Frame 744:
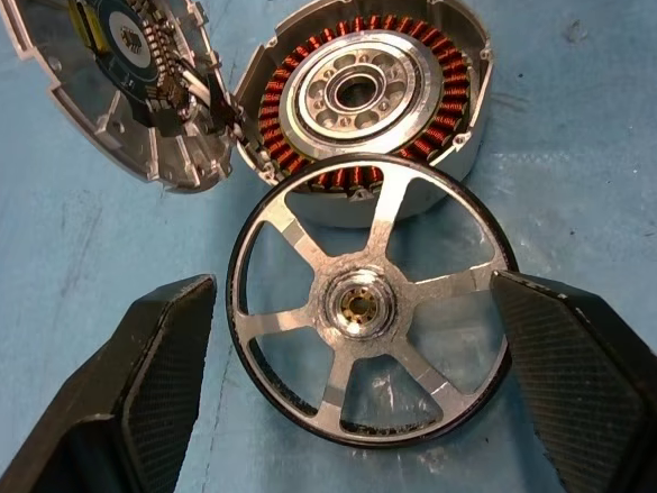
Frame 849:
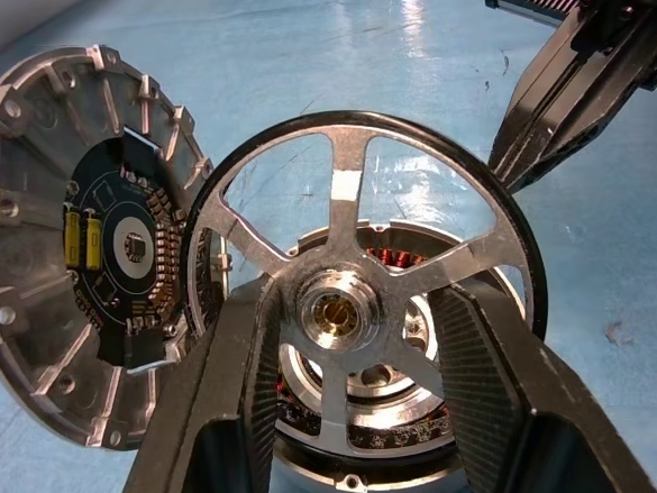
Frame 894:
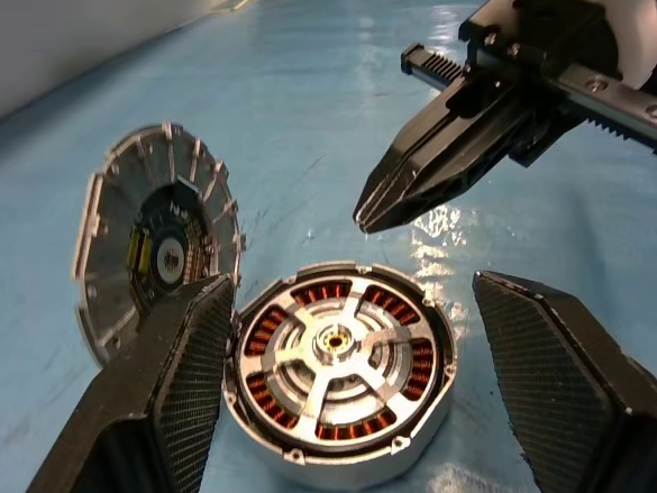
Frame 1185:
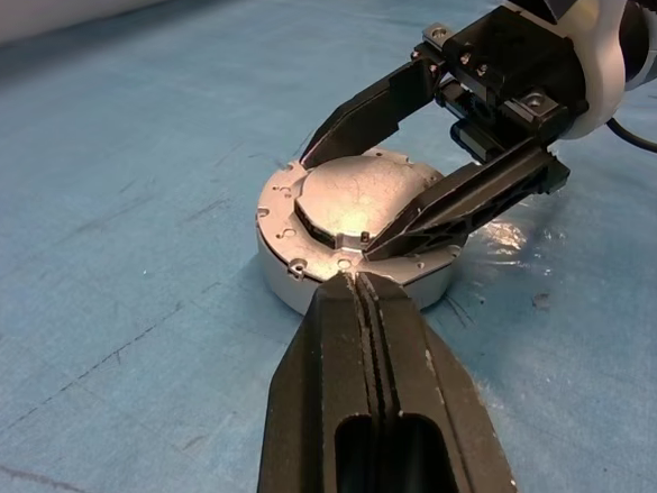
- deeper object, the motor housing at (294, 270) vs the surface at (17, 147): surface at (17, 147)
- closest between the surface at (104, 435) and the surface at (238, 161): surface at (104, 435)
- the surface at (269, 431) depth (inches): 2.4
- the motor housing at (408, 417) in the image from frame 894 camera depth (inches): 6.1
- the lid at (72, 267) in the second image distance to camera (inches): 3.5
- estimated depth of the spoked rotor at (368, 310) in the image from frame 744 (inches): 4.7
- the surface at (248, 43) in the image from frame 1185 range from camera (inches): 19.0
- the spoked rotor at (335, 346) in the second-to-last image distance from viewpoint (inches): 7.1
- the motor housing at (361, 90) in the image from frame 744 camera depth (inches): 6.6
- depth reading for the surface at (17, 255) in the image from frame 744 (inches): 8.5
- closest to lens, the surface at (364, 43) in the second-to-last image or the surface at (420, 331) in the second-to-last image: surface at (420, 331) in the second-to-last image
